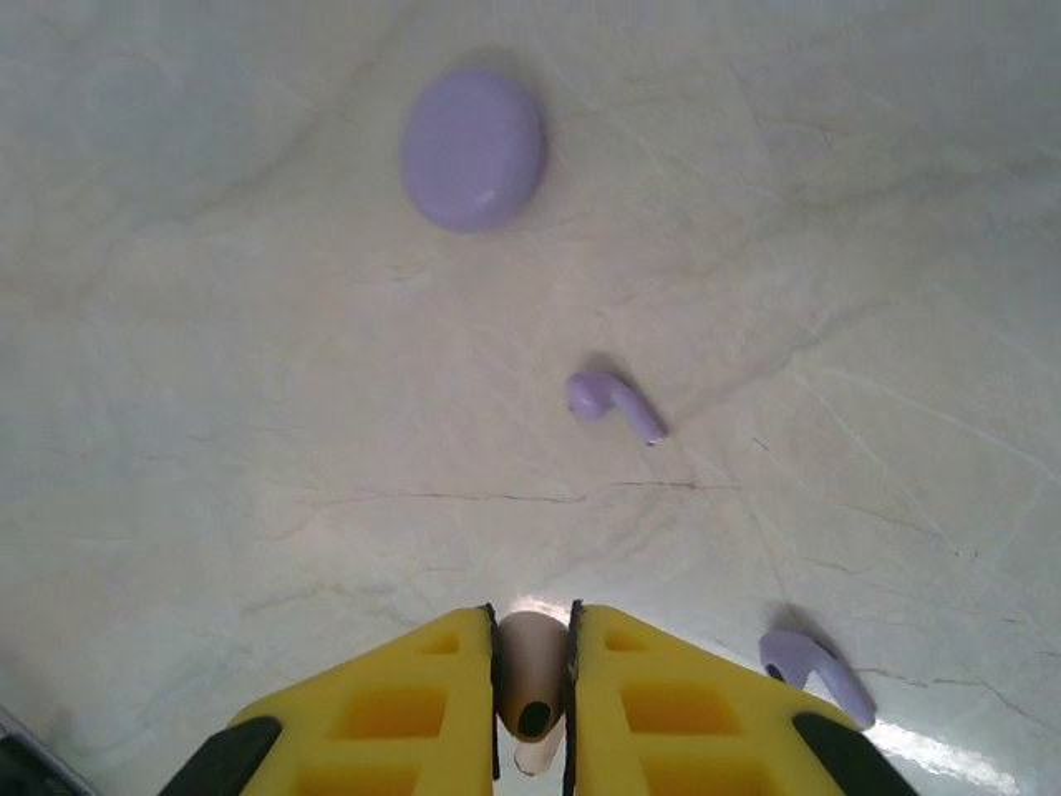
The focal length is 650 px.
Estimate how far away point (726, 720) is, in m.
0.066
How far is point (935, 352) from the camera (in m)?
0.155
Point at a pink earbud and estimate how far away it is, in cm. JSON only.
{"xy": [531, 680], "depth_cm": 8.4}
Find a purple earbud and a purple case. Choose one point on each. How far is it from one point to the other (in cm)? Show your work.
Purple earbud: pixel (612, 403), depth ≈ 19.5 cm
Purple case: pixel (476, 150), depth ≈ 19.4 cm
Difference across the image ≈ 8.6 cm
Depth difference = 19.5 - 19.4 = 0.1 cm
Distance = √(difference across the image² + depth difference²) = √(8.6² + 0.1²) = 8.6 cm
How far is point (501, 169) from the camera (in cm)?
19.2
